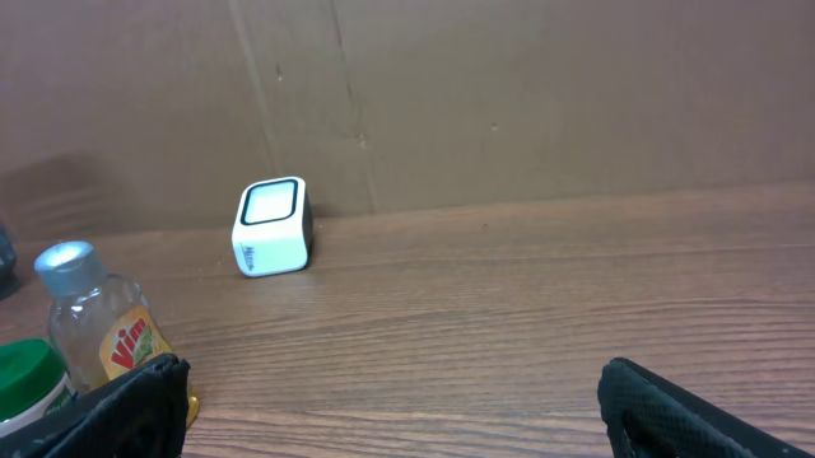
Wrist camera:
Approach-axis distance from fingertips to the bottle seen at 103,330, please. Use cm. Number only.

14.2

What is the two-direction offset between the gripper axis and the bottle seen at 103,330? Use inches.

left by 7.8, down by 4.0

